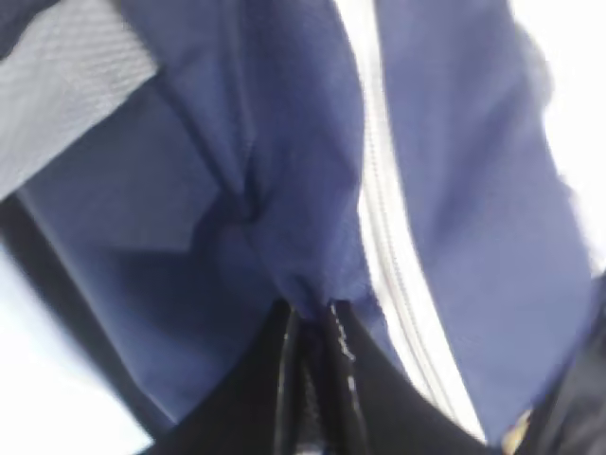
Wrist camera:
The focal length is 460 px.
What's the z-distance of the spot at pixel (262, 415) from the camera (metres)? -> 0.070 m
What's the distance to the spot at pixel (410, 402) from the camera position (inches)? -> 2.9 in
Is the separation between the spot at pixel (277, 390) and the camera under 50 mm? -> No
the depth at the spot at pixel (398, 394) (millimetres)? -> 76 mm
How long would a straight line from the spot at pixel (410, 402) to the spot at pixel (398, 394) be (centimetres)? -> 0.3 cm
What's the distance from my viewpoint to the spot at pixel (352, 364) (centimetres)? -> 8.6 cm
